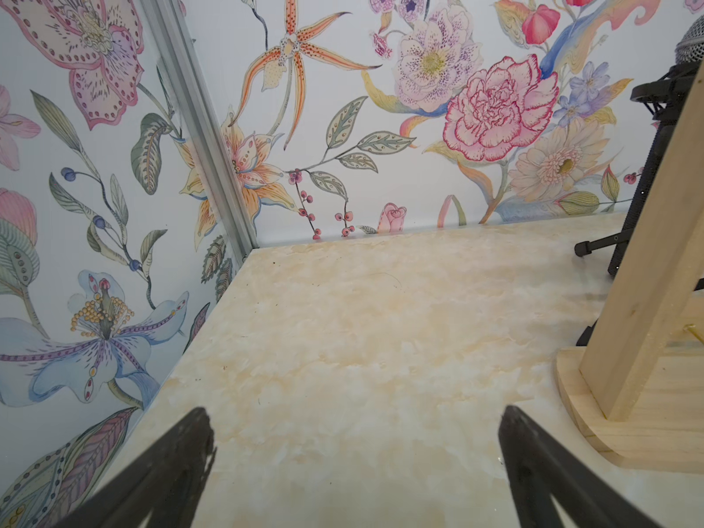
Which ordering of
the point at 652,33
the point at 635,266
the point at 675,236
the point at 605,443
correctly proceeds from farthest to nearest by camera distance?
1. the point at 652,33
2. the point at 605,443
3. the point at 635,266
4. the point at 675,236

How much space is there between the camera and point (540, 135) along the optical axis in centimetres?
43.5

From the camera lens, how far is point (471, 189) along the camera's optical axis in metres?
0.48

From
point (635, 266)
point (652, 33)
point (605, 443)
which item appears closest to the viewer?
point (635, 266)

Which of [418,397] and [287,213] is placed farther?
[287,213]

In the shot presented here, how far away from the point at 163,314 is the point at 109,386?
96mm

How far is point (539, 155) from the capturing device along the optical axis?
1.475 feet

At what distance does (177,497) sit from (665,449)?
0.27 m

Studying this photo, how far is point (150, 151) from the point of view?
1.268 feet

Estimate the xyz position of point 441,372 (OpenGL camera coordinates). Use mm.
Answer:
(82, -92, -270)

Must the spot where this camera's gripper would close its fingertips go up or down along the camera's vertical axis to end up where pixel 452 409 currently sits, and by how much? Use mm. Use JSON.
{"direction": "down", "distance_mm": 62}

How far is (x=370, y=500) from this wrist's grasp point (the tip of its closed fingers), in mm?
145

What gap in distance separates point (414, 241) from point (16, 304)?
0.43 metres

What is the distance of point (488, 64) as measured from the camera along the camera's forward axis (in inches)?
15.69

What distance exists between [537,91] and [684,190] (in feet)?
1.14

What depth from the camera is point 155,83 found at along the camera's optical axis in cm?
40.2

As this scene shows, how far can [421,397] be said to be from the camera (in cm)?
25.4

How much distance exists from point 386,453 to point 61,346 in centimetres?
30.5

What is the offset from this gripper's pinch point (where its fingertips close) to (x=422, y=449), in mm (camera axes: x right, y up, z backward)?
(51, -80, -125)

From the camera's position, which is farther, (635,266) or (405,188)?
(405,188)

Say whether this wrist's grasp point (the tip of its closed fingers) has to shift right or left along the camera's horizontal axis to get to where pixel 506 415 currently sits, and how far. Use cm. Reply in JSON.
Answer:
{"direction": "right", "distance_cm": 4.7}

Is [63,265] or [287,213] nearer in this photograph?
[63,265]

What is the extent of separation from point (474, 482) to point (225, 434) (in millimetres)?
196

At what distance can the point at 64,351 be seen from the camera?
281mm

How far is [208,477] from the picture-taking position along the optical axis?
229mm

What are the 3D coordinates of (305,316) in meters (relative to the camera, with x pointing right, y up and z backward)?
(-0.056, -0.059, -0.361)

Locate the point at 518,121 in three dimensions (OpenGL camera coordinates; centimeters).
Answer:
(24.7, 19.7, -42.9)
